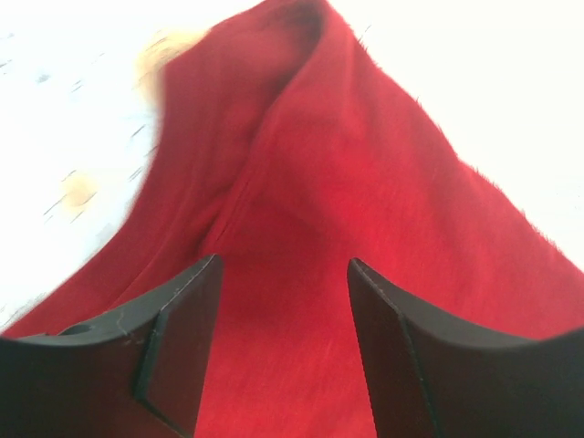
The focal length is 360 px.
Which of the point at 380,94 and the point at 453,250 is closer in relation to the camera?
the point at 380,94

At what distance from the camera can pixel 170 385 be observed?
0.087 meters

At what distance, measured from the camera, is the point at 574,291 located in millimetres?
209

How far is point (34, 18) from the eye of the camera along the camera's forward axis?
0.440 ft

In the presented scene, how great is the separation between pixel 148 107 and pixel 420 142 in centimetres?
12.6

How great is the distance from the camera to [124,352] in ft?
0.203

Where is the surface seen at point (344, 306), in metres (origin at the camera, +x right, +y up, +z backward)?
(0.030, -0.042, -0.180)

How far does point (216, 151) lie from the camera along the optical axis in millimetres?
154

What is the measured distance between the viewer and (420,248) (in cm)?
18.3

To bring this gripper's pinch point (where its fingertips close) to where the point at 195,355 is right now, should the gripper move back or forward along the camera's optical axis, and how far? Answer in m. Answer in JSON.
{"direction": "back", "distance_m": 0.038}

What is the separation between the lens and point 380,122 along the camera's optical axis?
166 millimetres

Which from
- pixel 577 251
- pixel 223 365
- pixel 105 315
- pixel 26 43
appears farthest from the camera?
pixel 577 251

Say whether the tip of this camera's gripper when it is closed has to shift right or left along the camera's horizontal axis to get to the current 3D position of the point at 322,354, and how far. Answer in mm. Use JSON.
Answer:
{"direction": "right", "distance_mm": 21}

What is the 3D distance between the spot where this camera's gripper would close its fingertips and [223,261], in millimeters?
29

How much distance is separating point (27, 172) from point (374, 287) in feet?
0.474

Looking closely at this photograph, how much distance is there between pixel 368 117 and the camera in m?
0.164

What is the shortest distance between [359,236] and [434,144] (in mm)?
59

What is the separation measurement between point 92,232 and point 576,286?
265 mm

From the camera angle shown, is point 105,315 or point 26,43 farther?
point 26,43

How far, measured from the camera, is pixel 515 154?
0.622 feet

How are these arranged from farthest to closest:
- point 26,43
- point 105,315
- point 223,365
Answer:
point 223,365 > point 26,43 > point 105,315

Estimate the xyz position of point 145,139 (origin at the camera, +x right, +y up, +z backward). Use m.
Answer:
(-0.059, 0.036, -0.152)

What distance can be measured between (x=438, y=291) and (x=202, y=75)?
0.515 ft

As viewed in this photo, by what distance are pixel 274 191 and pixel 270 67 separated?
52mm

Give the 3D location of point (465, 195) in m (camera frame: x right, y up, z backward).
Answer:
(0.094, 0.014, -0.185)

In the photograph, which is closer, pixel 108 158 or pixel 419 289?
pixel 108 158

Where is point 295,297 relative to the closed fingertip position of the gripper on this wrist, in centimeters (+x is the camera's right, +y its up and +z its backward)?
(0.6, -1.9, -2.6)
